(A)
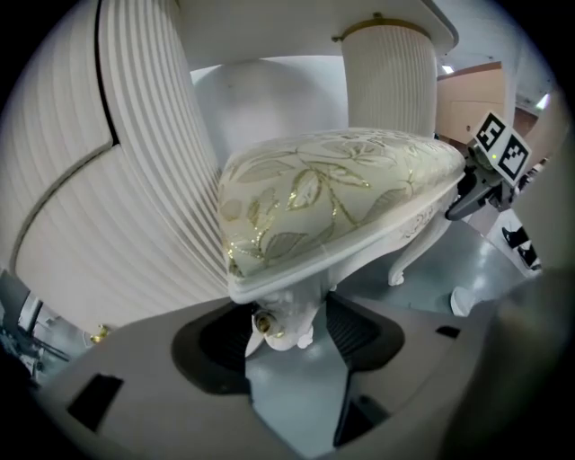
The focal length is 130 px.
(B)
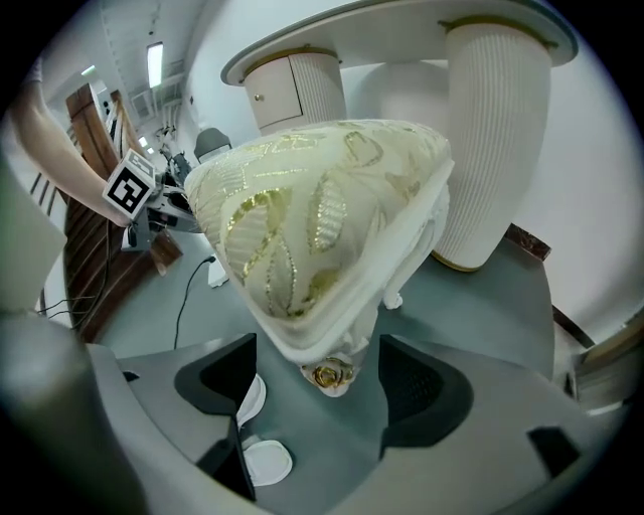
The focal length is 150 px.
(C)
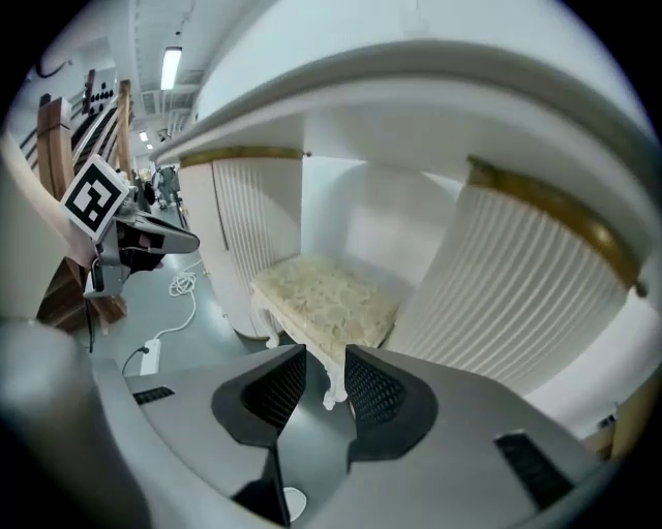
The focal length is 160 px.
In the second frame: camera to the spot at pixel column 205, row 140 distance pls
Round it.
About 132 centimeters.

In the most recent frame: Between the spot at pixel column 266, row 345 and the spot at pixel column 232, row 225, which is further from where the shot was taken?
The spot at pixel column 266, row 345 sits farther back.

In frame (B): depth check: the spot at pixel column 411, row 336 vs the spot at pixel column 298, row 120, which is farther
The spot at pixel column 298, row 120 is the more distant one.

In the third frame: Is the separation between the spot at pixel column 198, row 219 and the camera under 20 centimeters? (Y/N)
N.

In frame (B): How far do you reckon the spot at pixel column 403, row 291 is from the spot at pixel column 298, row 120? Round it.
Roughly 68 centimeters in a straight line.

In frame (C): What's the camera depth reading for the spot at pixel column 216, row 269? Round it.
That's 45 centimeters.

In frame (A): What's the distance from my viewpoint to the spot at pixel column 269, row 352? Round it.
Roughly 30 centimeters.

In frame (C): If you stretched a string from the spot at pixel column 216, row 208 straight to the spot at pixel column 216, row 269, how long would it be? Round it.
They're about 21 centimeters apart.

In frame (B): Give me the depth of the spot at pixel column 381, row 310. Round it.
Roughly 40 centimeters.

